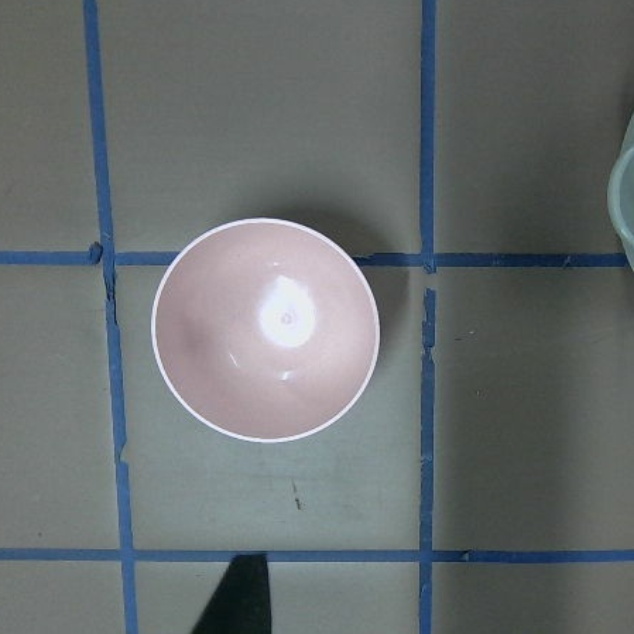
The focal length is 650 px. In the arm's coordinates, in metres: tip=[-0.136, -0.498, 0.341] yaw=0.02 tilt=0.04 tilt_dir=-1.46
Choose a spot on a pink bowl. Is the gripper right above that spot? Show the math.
Pink bowl: at (266, 335)
Going straight down, the gripper lands at: (428, 342)
Error right in the picture ≈ -0.122 m
Error up in the picture ≈ 0.008 m
Picture right, in the arm's axes = (cos(yaw), sin(yaw)) = (cos(0.02), sin(0.02)) = (1.000, 0.020)
Picture up, in the arm's axes = (-sin(yaw), cos(yaw)) = (-0.020, 1.000)
Move = error right × picture right + error up × picture up = -0.122 × (1.000, 0.020) + 0.008 × (-0.020, 1.000) = (-0.122, 0.006) m
New position = tip + move = (-0.136, -0.498) + (-0.122, 0.006) = (-0.258, -0.492) m
Length of the move = √((-0.122)² + 0.006²) = 0.122 m
Lined up (within 0.02 m)? 0.122 ≥ 0.02, so no
